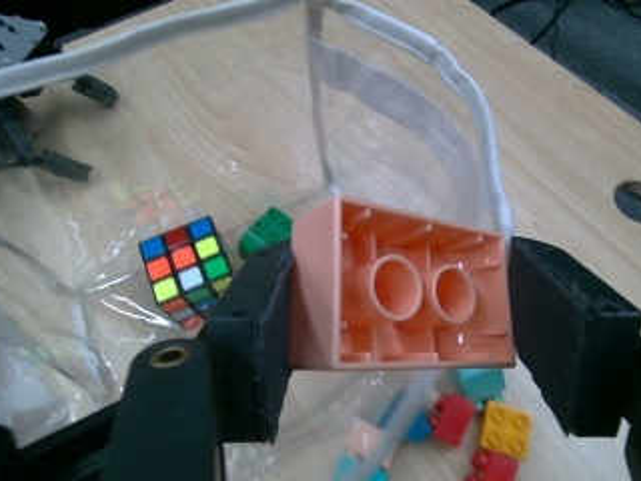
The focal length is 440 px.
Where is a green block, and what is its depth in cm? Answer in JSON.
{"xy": [269, 231], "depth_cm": 36.4}
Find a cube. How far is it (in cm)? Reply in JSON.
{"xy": [183, 255], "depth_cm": 31.4}
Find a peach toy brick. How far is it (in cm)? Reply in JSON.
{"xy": [401, 303], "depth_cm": 9.3}
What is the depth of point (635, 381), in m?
0.072
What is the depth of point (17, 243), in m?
0.383
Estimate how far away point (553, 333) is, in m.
0.082
